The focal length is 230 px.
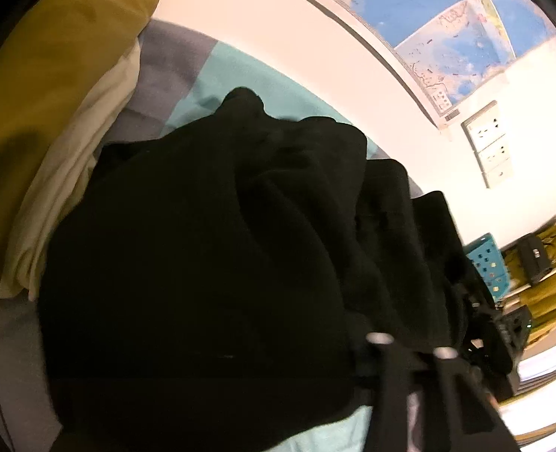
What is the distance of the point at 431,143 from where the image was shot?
11.88 inches

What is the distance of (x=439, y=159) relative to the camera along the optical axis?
327 mm

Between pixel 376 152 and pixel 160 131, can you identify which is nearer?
pixel 160 131

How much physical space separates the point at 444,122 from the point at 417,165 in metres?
0.101

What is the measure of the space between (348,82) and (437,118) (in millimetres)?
157

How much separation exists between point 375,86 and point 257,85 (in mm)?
148

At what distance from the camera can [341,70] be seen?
22.0 centimetres

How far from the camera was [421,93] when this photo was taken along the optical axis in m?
0.229

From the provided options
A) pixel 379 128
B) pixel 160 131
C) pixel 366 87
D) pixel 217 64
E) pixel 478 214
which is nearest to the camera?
pixel 160 131

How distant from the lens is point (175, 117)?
0.514 feet

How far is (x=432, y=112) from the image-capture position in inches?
9.93

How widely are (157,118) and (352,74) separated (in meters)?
0.221

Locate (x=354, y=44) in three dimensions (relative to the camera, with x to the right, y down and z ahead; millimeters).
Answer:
(84, -207, 189)

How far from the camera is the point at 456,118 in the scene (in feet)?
0.816

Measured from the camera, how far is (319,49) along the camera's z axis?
0.197 m

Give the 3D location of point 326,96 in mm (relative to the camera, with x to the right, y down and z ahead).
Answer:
(60, -165, 252)

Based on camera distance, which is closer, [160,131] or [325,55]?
[160,131]
